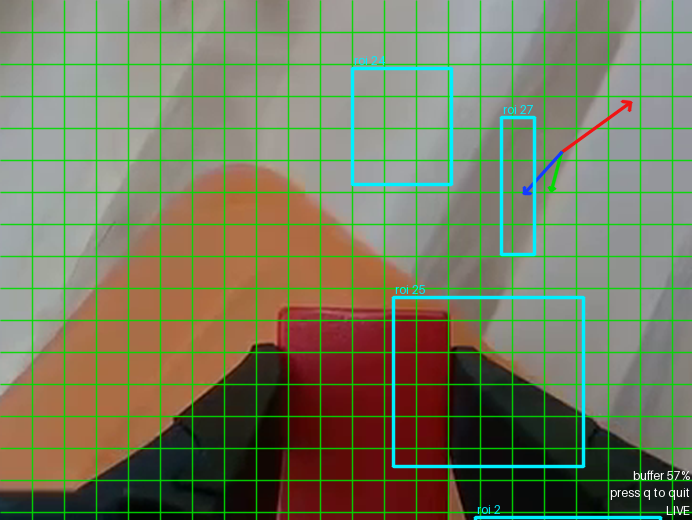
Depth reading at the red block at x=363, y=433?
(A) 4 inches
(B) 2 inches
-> A
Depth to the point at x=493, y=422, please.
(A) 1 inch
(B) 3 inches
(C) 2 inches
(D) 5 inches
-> B
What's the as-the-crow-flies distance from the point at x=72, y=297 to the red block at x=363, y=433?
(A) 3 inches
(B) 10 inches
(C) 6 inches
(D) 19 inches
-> C
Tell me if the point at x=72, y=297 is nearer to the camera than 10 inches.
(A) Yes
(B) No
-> A
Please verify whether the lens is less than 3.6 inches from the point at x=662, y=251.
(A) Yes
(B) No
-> B
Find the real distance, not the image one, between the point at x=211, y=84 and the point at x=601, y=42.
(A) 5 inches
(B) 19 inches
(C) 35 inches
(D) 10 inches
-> A
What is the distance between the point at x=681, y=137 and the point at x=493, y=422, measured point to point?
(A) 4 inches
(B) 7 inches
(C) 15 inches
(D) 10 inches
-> B
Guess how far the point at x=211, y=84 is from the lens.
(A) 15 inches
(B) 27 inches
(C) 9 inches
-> C
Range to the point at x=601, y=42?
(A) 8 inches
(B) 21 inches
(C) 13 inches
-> A
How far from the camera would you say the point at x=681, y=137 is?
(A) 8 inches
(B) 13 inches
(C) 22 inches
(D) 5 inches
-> A
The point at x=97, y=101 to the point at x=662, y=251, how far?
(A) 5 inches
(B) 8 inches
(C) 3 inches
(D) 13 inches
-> B
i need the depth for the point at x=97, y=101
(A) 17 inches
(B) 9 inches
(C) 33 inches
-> B
